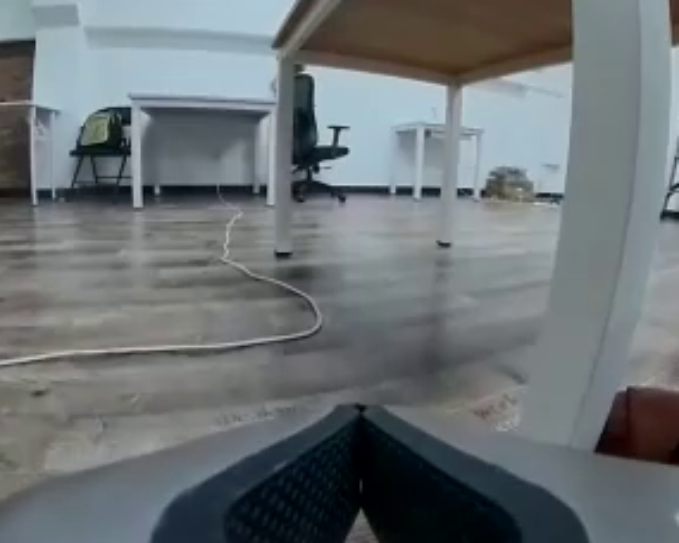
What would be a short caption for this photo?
Low view across a room with tables and chairs

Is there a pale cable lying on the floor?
Yes

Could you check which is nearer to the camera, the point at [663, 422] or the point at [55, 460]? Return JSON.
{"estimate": "point at [663, 422]"}

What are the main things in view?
Tables, chairs, a cable, a floor, walls, gripper jaws

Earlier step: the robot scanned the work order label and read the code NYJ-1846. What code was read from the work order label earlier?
NYJ-1846

